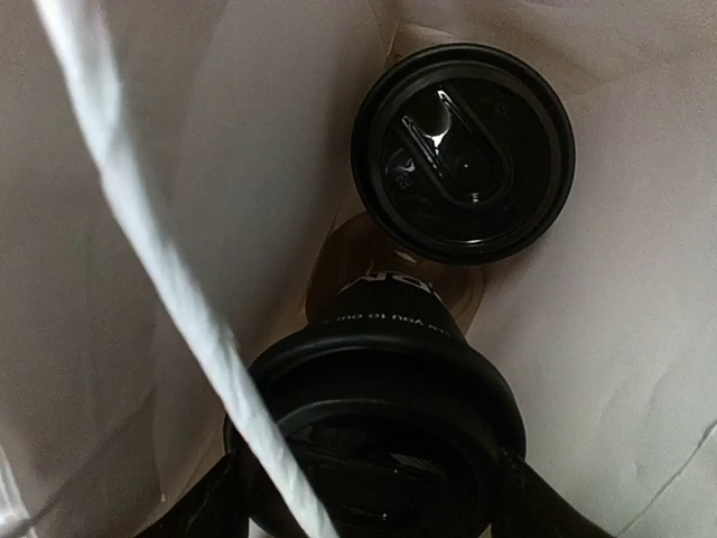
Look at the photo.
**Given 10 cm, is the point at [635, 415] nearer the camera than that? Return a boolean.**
False

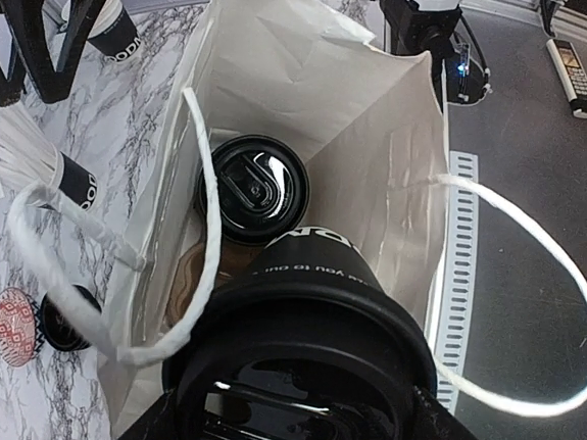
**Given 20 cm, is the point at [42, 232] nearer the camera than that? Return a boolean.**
False

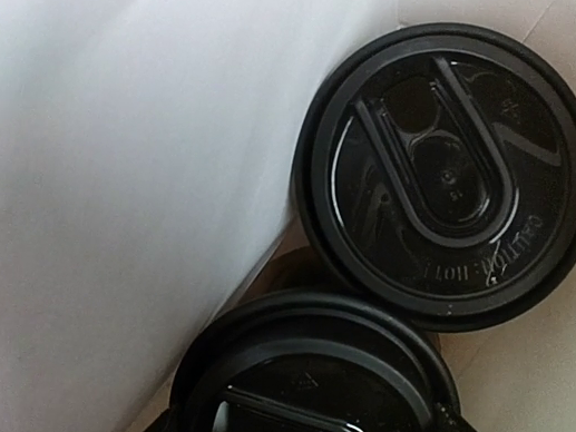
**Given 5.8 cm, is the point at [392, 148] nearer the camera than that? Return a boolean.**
False

